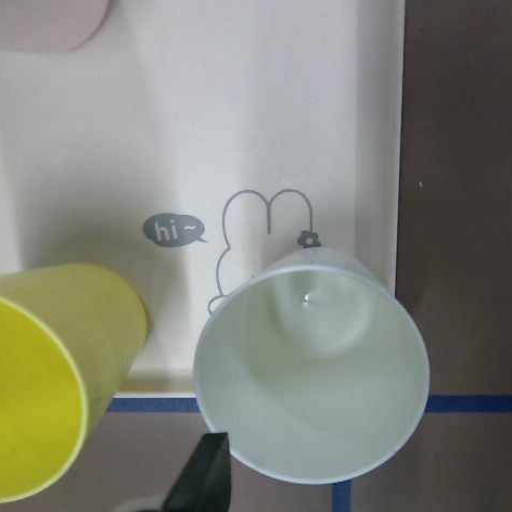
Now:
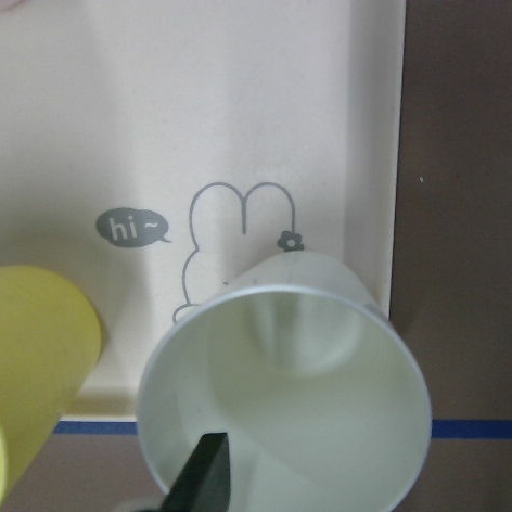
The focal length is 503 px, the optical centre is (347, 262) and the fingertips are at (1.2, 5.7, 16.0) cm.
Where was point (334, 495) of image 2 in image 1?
[351, 448]
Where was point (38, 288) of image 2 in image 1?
[96, 282]
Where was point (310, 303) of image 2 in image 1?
[327, 291]
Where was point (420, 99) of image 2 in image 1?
[418, 116]
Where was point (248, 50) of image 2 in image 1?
[272, 78]
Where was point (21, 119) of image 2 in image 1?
[80, 139]
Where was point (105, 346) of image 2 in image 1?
[150, 333]
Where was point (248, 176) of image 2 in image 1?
[272, 184]
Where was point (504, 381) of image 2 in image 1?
[498, 360]
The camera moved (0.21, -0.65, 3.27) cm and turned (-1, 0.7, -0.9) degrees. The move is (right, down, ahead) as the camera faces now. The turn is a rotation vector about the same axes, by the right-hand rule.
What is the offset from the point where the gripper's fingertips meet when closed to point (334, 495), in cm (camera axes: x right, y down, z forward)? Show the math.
Same point in image 1: (351, 448)
Lens distortion: small
Corrected for the turn = (351, 448) rotated by (1, -0.7, 0.9) degrees = (342, 438)
Disparity in y = 438 − 495 = -57 px
Pixels from centre = 438 − 262 = 176 px
Depth = (focal length × move down − pixels from centre × move ahead) ÷ disparity = (503 × (-0.65) − 176 × 3.27) ÷ (-57) = (-326.95 − 575.52) ÷ (-57) = -902.47 ÷ (-57) = 15.8 cm
Right of the camera = (x − centre x) × depth ÷ focal length = (334 − 347) × 15.8 ÷ 503 = -0.4 cm
Down from the camera = (y − centre y) × depth ÷ focal length = (495 − 262) × 15.8 ÷ 503 = 7.3 cm
Offset = (right, down, depth) − fingertips = (-0.4, 7.3, 15.8) − (1.2, 5.7, 16.0) = (-1.6, 1.6, -0.2) cm
If I closed now, would that point be between the fingertips? maybe
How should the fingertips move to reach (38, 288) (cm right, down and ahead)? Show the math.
Same point in image 1: (96, 282)
Lens distortion: small
Corrected for the turn = (96, 282) rotated by (1, -0.7, 0.9) degrees = (88, 269)
Disparity in x = 88 − 38 = 50 px
Pixels from centre = 88 − 347 = -259 px
Depth = (focal length × move right − pixels from centre × move ahead) ÷ disparity = (503 × 0.21 − (-259) × 3.27) ÷ 50 = (105.63 − (-846.93)) ÷ 50 = 952.56 ÷ 50 = 19.1 cm
Right of the camera = (x − centre x) × depth ÷ focal length = (38 − 347) × 19.1 ÷ 503 = -11.7 cm
Down from the camera = (y − centre y) × depth ÷ focal length = (288 − 262) × 19.1 ÷ 503 = 1.0 cm
Offset = (right, down, depth) − fingertips = (-11.7, 1.0, 19.1) − (1.2, 5.7, 16.0) = (-12.9, -4.7, 3.1) cm
If I closed now, would that point be between the fingertips? no
